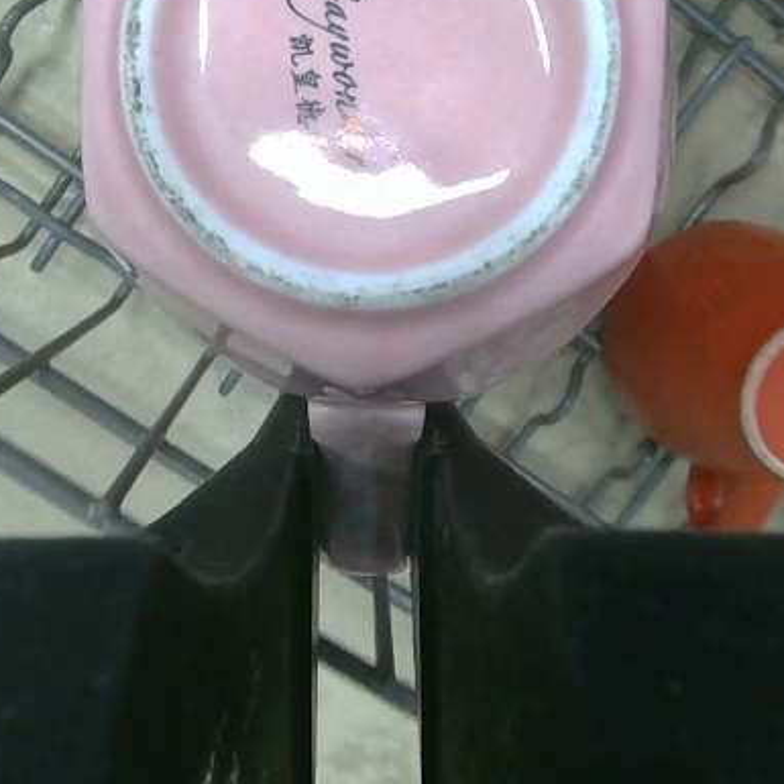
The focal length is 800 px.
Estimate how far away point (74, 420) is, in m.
0.234
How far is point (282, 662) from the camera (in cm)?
8.1
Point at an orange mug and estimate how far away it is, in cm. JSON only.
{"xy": [752, 355], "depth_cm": 16.8}
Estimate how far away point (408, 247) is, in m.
0.079
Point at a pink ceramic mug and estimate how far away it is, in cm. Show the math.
Location: (381, 90)
Endpoints: (86, 188), (660, 188)
Span in the image = 660 - 86 = 574 px
Actual span ≈ 6.0 cm
Distance = focal length * actual span / span in the image = 800 * 6.0 / 574 = 8.4 cm
